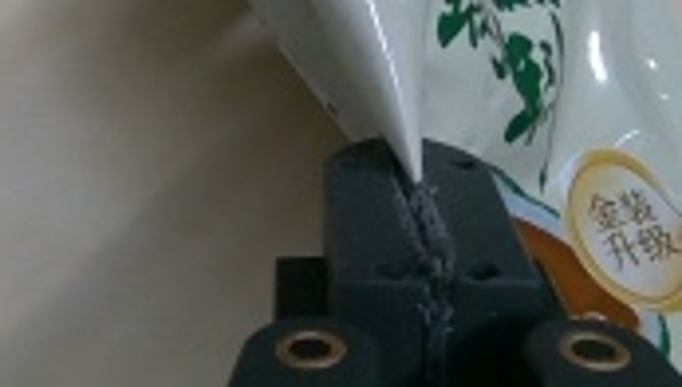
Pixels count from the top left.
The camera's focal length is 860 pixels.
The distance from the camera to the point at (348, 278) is 8.1 centimeters.
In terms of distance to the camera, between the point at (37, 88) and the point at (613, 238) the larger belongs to the point at (37, 88).
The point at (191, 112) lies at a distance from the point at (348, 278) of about 10.5 centimeters.
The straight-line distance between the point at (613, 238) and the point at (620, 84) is 3.1 centimeters.
